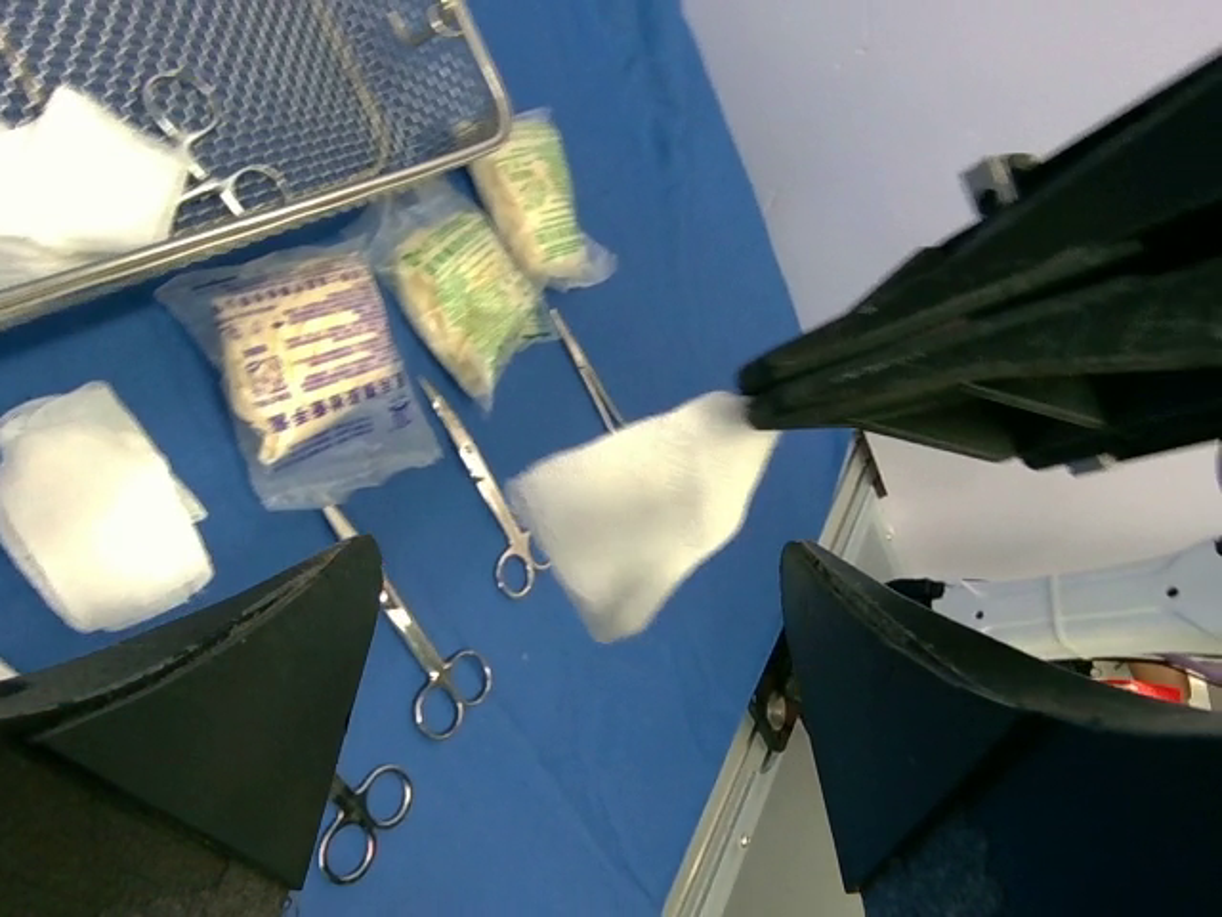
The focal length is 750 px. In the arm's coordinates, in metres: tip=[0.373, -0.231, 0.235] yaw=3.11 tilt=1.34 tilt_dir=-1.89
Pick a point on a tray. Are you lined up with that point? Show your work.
Tray: pixel (358, 96)
Going straight down, the gripper lands at: (581, 553)
Gap right in the image ~ 0.039 m (measured parallel to the ground, though from here the point appears left of the landing spot)
Gap up in the image ~ 0.275 m
Image right, in the arm's axes = (cos(yaw), sin(yaw)) = (cos(3.11), sin(3.11)) = (-1.000, 0.032)
Image up, in the arm's axes = (-sin(yaw), cos(yaw)) = (-0.032, -1.000)
Move = gap right * image right + gap up * image up = 0.039 * (-1.000, 0.032) + 0.275 * (-0.032, -1.000) = (-0.048, -0.274) m
Target = tip + move = (0.373, -0.231) + (-0.048, -0.274) = (0.325, -0.505) m
Distance to move = sqrt((-0.048)**2 + (-0.274)**2) = 0.278 m
Lined up (within 0.02 m)? 0.278 >= 0.02, so no
